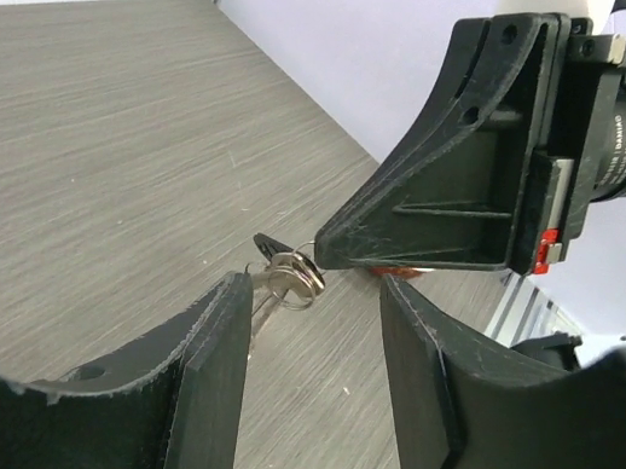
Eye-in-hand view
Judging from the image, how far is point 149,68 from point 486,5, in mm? Straight line: 456 mm.
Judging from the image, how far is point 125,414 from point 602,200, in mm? Straight line: 224 mm.
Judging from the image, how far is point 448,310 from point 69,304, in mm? Straight line: 443 mm.
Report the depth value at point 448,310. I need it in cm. About 62.1 cm from the camera.
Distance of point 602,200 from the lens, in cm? Depth: 21.3 cm.
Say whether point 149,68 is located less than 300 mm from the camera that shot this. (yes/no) no
